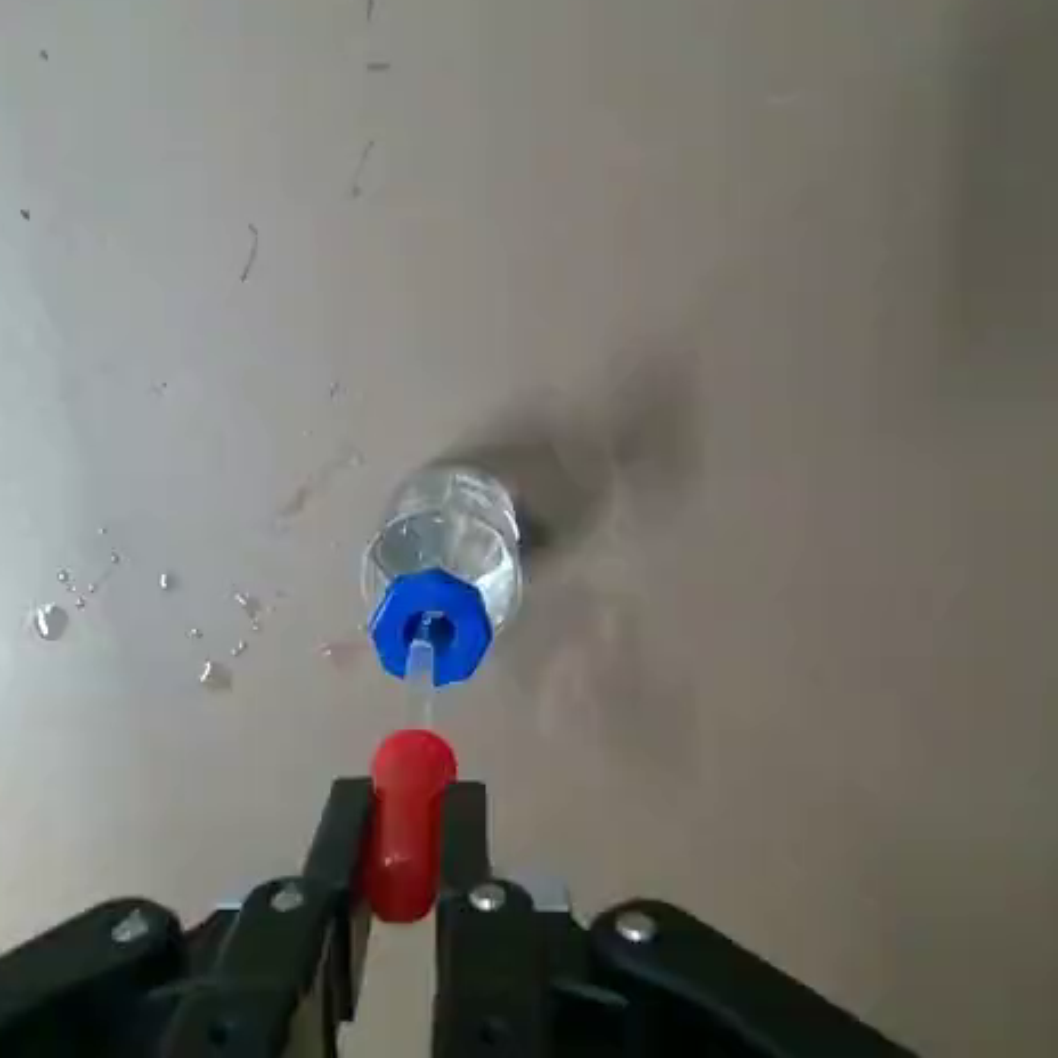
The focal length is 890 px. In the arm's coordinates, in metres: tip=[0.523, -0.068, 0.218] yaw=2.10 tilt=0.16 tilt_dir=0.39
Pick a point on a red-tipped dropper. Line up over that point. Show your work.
Red-tipped dropper: pixel (407, 822)
Where the gripper would land: (441, 597)
Offset right in the image ≈ 0.000 m
Offset up in the image ≈ 0.009 m (measured in the arm's xy plane; from this camera angle, the point appears below the landing spot)
Image right, in the arm's axes = (cos(yaw), sin(yaw)) = (cos(2.10), sin(2.10)) = (-0.505, 0.863)
Image up, in the arm's axes = (-sin(yaw), cos(yaw)) = (-0.863, -0.505)
Move = offset right · image right + offset up · image up = 0.000 · (-0.505, 0.863) + 0.009 · (-0.863, -0.505) = (-0.008, -0.005) m
New position = tip + move = (0.523, -0.068) + (-0.008, -0.005) = (0.515, -0.073) m
Length of the move = √((-0.008)² + (-0.005)²) = 0.009 m
Already lined up (within 0.02 m)? 0.009 < 0.02, so yes
